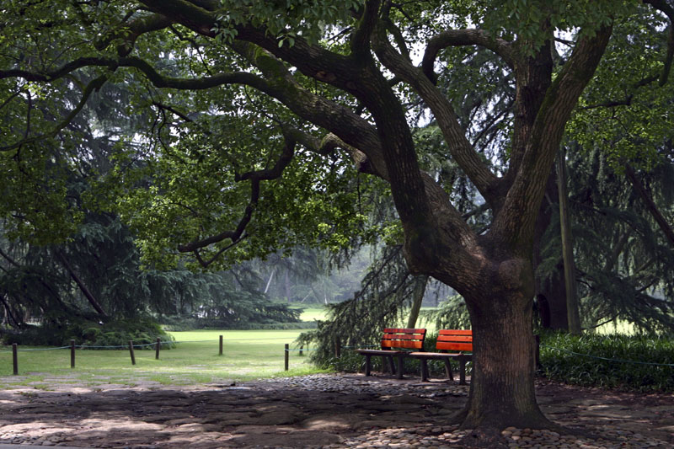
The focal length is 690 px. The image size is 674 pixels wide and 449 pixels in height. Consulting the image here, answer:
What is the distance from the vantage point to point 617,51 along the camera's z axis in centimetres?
1275

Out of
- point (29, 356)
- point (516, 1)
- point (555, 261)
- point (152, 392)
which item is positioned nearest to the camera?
point (516, 1)

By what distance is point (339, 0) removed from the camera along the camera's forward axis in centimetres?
623

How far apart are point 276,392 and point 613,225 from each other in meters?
10.4

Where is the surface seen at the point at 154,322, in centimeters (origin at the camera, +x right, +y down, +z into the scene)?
(-753, 403, 2864)

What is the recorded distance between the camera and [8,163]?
11742 millimetres

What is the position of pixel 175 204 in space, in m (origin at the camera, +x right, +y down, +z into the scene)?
(-3.17, -0.40, 13.64)

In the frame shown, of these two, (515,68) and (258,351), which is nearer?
(515,68)

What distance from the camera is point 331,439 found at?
24.3 ft

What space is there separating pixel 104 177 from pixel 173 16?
692cm

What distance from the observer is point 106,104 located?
28375 mm

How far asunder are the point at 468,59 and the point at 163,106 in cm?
780

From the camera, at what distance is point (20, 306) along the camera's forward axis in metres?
26.3

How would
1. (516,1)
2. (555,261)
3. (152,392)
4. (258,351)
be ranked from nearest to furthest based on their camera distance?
(516,1)
(152,392)
(555,261)
(258,351)

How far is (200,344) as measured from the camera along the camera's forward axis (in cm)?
3077

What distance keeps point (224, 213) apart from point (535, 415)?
30.7 ft

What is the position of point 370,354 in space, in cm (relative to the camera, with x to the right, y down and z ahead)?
(65, 253, 1352)

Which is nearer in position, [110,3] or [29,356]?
[110,3]

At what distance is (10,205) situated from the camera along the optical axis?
1173 cm

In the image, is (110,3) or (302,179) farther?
(302,179)

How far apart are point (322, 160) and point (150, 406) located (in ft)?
18.3

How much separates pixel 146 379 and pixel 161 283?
45.8ft

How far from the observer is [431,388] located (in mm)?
11812
